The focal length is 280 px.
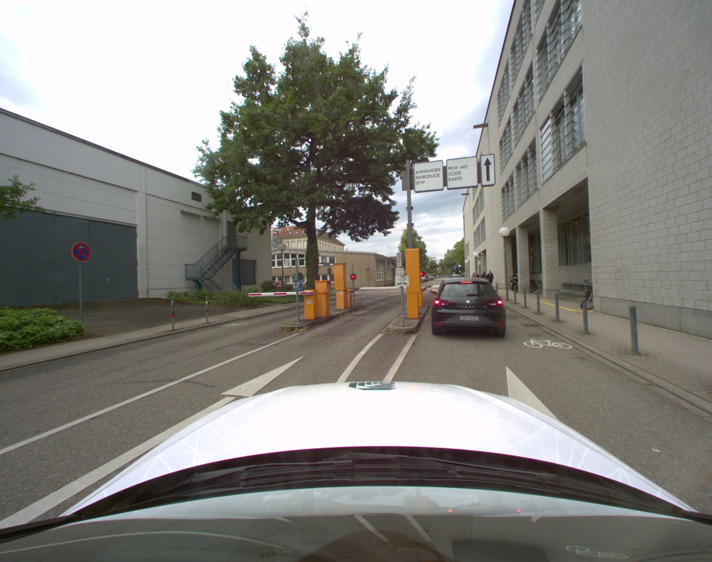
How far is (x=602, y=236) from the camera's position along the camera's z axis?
29.3ft

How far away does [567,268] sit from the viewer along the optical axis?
17.9m

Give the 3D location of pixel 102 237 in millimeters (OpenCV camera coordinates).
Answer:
(-13246, -2242, 15404)

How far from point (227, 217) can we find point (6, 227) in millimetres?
12340

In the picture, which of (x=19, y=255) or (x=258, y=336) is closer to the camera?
(x=258, y=336)

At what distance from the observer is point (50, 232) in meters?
13.5

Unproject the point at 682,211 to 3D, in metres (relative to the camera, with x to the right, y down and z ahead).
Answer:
(7.07, -1.48, 5.79)

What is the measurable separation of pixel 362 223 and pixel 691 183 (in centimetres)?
2111

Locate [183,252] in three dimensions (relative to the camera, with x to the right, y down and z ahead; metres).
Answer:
(-11.74, -1.92, 19.86)

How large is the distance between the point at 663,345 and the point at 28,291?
2133cm

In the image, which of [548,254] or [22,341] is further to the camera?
[548,254]

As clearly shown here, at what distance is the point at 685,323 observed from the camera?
19.4 ft

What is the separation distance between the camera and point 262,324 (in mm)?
10281

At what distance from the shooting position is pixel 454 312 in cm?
646

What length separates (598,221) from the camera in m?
9.14

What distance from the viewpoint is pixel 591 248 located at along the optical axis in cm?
963

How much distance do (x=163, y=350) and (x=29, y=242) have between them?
38.1ft

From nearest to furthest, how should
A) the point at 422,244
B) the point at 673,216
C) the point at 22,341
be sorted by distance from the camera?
the point at 673,216, the point at 22,341, the point at 422,244

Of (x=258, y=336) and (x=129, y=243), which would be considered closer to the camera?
(x=258, y=336)

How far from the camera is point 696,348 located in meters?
4.78

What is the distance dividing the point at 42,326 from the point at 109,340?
1.57 m

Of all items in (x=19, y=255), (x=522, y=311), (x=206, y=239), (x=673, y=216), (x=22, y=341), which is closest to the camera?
(x=673, y=216)

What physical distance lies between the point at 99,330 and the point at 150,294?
9.11 m
